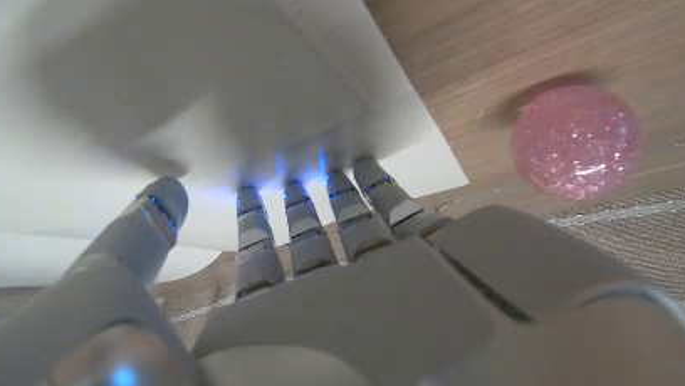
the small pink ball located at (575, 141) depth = 14.3 cm.
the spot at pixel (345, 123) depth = 13.6 cm.
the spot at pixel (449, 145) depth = 19.5 cm.
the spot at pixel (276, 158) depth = 14.9 cm.
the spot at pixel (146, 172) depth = 13.6 cm.
